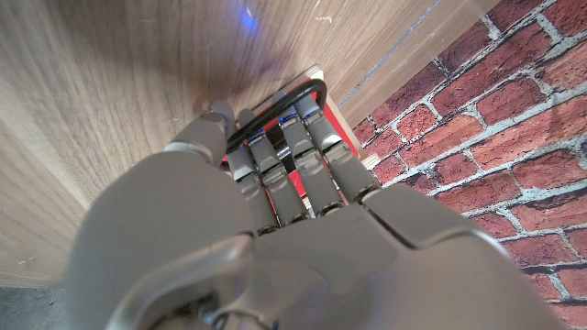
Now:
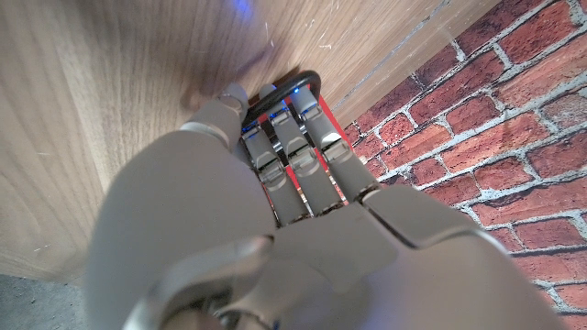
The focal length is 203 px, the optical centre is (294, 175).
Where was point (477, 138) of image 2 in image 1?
[516, 129]
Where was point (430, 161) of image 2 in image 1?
[458, 157]
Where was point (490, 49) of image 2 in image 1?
[532, 21]
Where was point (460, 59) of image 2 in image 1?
[494, 37]
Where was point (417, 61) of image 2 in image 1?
[441, 43]
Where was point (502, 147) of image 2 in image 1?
[549, 138]
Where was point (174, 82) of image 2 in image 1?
[122, 65]
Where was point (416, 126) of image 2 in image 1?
[440, 117]
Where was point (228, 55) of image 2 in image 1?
[190, 28]
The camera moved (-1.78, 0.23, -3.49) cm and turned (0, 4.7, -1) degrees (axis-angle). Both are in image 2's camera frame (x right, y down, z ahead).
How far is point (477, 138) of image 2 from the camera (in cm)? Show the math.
In image 1: (516, 129)
Lens distortion: small
Without the rotation = (516, 129) rotated by (0, -4.7, 1) degrees = (483, 136)
Disparity in x = 483 - 477 = 6 px, too small to triangulate
Estimated depth ≈ 47.8 cm
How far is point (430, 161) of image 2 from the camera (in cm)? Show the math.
In image 1: (458, 157)
Lens distortion: small
Without the rotation = (458, 157) rotated by (0, -4.7, 1) degrees = (432, 161)
Disparity in x = 432 - 430 = 2 px, too small to triangulate
Estimated depth ≈ 56.2 cm
